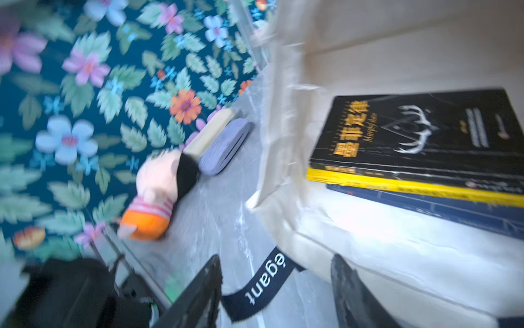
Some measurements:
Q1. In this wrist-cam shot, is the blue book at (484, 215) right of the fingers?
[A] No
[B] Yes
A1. B

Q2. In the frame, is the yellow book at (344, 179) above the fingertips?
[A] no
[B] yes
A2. B

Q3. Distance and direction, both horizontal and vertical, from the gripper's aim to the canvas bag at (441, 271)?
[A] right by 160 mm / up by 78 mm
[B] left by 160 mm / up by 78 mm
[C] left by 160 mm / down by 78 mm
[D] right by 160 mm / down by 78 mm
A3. D

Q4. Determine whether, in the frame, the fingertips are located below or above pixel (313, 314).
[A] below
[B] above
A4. B

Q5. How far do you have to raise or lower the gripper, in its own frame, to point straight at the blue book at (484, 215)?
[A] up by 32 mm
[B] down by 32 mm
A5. B

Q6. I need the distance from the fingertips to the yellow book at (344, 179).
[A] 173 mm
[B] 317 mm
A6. A

